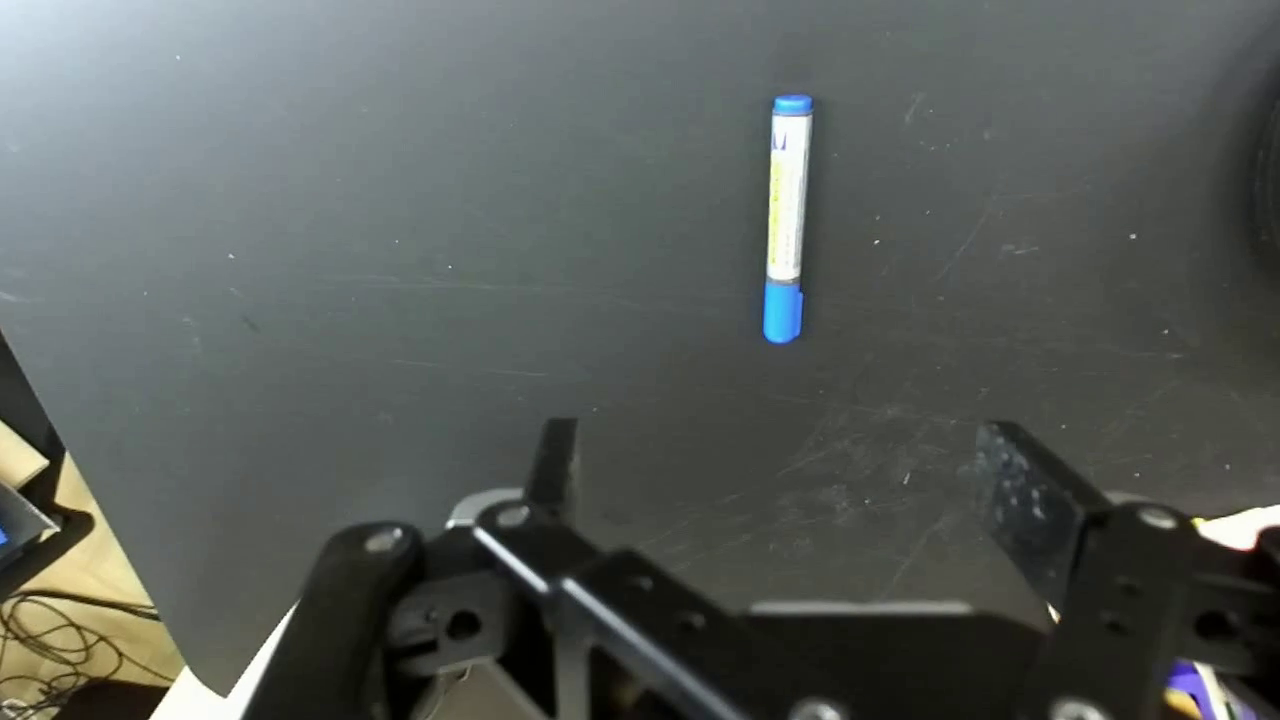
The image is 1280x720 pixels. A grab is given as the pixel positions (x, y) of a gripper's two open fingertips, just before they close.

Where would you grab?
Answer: [[748, 225], [824, 222]]

